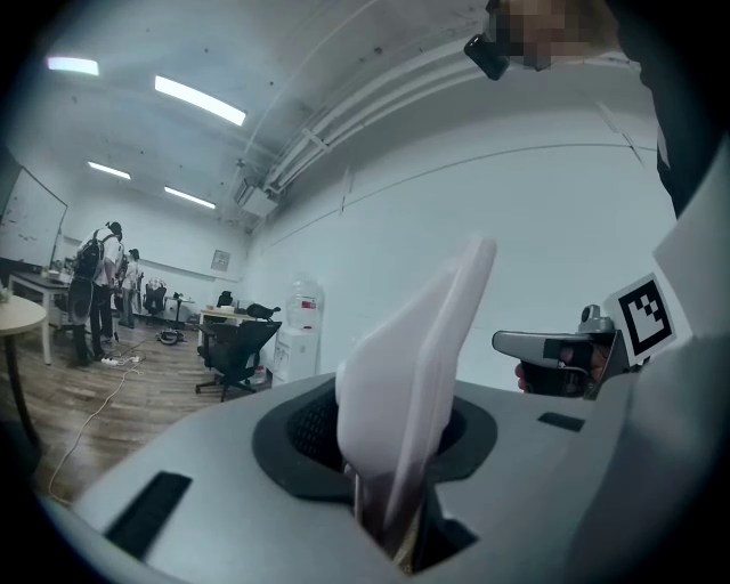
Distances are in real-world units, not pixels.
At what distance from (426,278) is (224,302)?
5.23 meters

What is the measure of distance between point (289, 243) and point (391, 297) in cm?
210.0

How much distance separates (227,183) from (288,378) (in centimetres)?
423.2

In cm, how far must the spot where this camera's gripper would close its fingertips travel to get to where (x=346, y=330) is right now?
127.1

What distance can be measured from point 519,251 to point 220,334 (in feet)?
11.17

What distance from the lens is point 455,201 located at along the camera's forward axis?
0.97 metres

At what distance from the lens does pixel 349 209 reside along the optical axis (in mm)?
1673

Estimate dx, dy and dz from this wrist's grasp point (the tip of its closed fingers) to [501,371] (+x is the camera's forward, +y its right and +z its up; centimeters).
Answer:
(53.1, 62.0, -33.5)

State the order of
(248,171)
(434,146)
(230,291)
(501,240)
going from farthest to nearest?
1. (230,291)
2. (248,171)
3. (434,146)
4. (501,240)

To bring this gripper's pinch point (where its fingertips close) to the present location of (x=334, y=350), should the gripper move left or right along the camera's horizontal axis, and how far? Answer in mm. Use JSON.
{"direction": "left", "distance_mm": 278}

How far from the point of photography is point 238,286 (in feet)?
14.66

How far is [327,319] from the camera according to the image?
4.948 feet

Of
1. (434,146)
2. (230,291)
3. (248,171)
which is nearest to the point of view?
(434,146)

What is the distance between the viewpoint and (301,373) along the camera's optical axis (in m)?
1.37

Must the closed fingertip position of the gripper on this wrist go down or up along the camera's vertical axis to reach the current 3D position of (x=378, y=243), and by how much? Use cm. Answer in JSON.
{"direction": "up", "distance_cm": 40.6}

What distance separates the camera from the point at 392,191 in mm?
1341

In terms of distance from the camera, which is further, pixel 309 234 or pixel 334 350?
pixel 309 234

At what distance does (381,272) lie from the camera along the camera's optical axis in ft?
4.06

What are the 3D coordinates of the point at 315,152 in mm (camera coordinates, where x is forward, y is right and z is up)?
(1645, -600, 1582)

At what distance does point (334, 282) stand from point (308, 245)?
2.689ft

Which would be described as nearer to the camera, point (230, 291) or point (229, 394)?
point (229, 394)

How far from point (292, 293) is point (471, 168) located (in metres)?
1.73

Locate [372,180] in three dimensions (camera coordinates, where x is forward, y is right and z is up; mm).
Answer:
(1565, 52, 1085)

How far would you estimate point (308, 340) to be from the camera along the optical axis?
1442 millimetres

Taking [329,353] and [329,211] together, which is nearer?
[329,353]

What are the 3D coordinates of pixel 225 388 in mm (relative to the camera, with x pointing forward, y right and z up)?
(1315, -1447, -1021)

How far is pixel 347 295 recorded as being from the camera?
141.3cm
